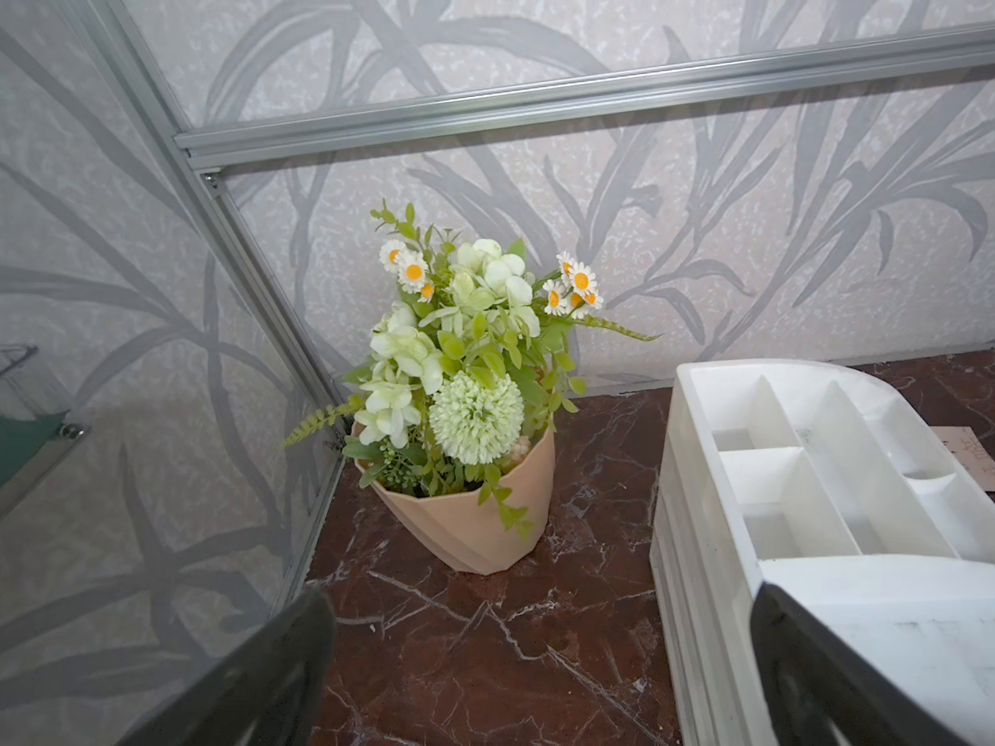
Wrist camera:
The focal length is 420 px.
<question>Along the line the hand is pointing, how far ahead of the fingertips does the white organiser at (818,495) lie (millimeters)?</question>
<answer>135 mm.</answer>
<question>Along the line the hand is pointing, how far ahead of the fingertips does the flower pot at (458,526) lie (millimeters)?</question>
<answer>210 mm.</answer>
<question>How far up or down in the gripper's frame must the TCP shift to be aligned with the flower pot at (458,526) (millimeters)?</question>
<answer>Down 195 mm.</answer>
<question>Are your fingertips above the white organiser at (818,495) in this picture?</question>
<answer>No.</answer>
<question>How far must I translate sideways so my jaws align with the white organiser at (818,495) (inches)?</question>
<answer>Right 6.8 in.</answer>
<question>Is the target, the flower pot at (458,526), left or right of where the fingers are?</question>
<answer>Left.</answer>
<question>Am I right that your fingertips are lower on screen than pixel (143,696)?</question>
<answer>No.</answer>
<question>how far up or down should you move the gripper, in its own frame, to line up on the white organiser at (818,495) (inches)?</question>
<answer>Down 3.7 in.</answer>
